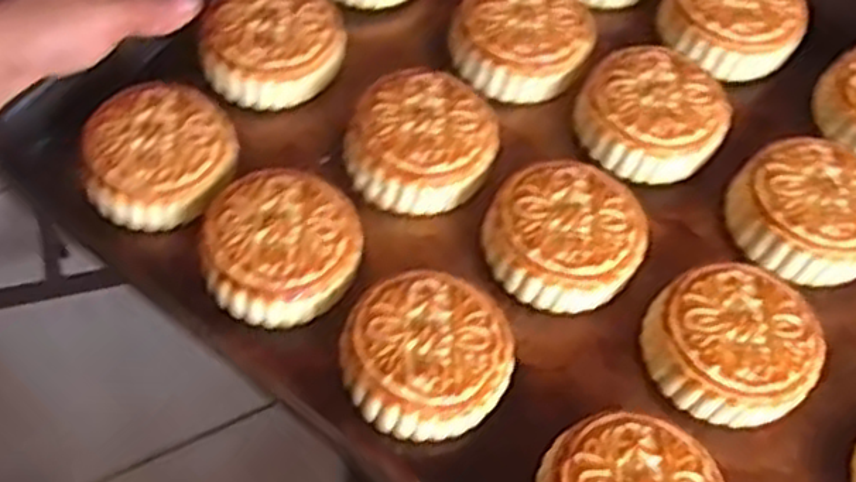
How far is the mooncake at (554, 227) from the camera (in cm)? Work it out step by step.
Opposite edges: (479, 236), (648, 236)
Actual span ≈ 8.3 cm
Apparent span = 648 − 479 = 169 px
Focal length ≈ 900 px
Distance = focal length × actual span ÷ apparent span = 900 × 8.3 ÷ 169 = 44.2 cm
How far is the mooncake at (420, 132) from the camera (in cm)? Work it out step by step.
Opposite edges: (343, 141), (499, 141)
Actual span ≈ 8.0 cm
Apparent span = 499 − 343 = 156 px
Distance = focal length × actual span ÷ apparent span = 900 × 8.0 ÷ 156 = 46.2 cm
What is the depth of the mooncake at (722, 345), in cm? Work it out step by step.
Opposite edges: (639, 345), (827, 345)
Actual span ≈ 8.6 cm
Apparent span = 827 − 639 = 188 px
Distance = focal length × actual span ÷ apparent span = 900 × 8.6 ÷ 188 = 41.2 cm
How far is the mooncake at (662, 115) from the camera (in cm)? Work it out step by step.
Opposite edges: (572, 115), (732, 115)
Actual span ≈ 8.5 cm
Apparent span = 732 − 572 = 160 px
Distance = focal length × actual span ÷ apparent span = 900 × 8.5 ÷ 160 = 47.8 cm
